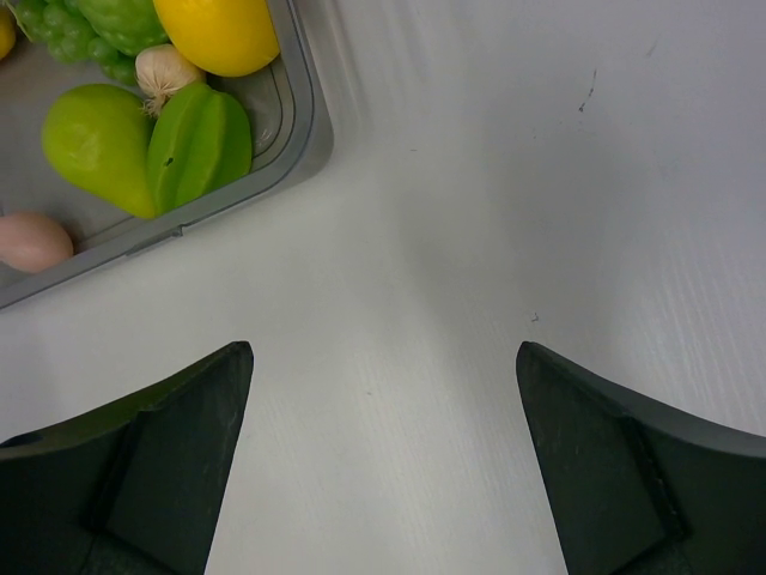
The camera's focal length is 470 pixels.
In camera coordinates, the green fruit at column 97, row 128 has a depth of 11.7 inches.
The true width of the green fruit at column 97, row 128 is 2.6 inches.
